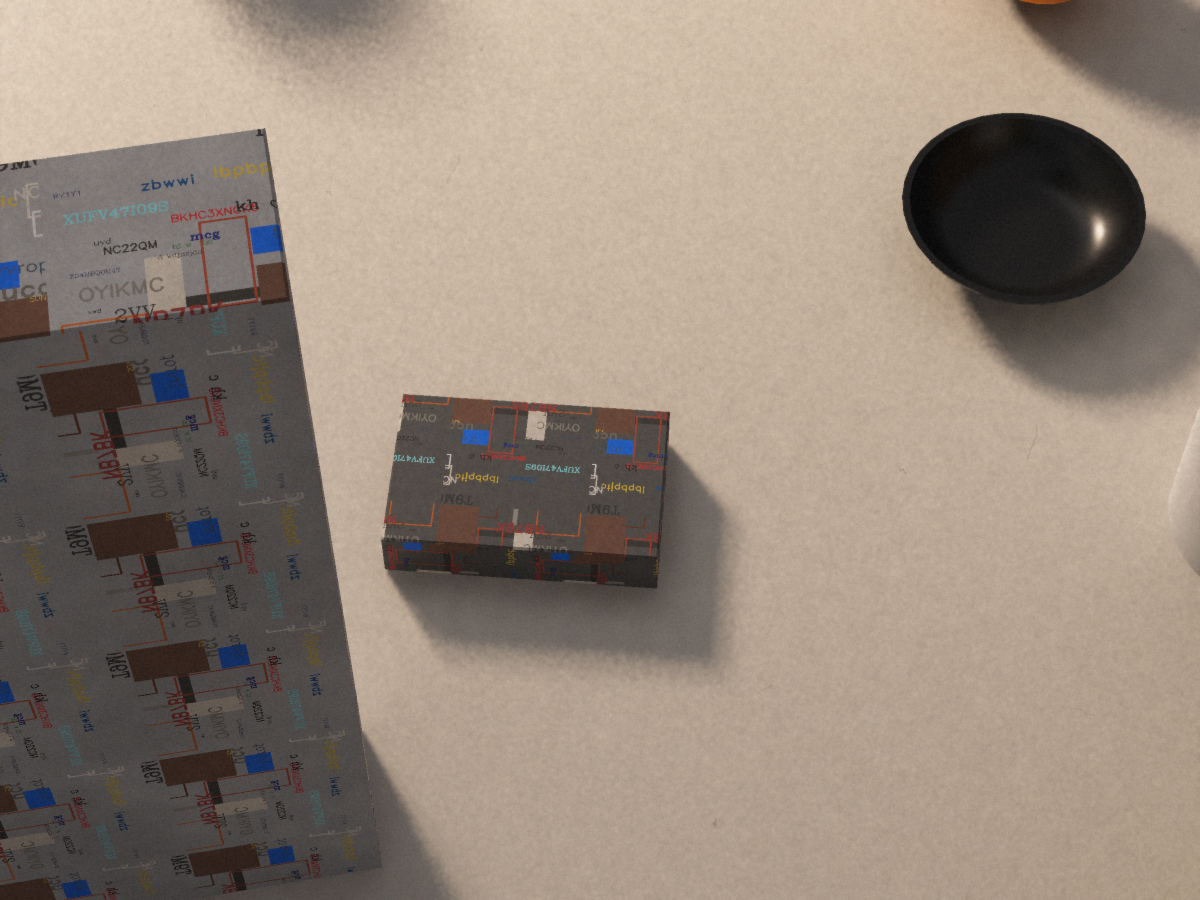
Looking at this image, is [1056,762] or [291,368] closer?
[291,368]

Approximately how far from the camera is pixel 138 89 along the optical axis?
3.509 feet

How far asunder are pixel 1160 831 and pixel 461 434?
28.6 cm

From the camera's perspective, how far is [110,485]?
659mm

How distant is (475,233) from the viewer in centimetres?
102.8

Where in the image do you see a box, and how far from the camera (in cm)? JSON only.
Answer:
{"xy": [527, 491], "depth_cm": 93.4}

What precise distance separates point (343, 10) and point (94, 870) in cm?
41.7

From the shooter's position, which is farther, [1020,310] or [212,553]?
[1020,310]

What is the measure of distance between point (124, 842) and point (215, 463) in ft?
0.699

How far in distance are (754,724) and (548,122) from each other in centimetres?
28.8

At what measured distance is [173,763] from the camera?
787mm

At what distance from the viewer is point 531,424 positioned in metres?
0.950

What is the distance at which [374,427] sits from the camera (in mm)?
976

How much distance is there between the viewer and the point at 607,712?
90.9cm

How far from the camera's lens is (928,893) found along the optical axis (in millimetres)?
871

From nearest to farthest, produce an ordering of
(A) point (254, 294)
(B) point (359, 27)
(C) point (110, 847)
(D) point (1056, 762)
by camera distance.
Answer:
(A) point (254, 294) → (C) point (110, 847) → (D) point (1056, 762) → (B) point (359, 27)

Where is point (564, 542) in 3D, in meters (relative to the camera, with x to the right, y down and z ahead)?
(-0.013, 0.033, 0.922)

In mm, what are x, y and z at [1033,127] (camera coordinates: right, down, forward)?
(174, -129, 1033)
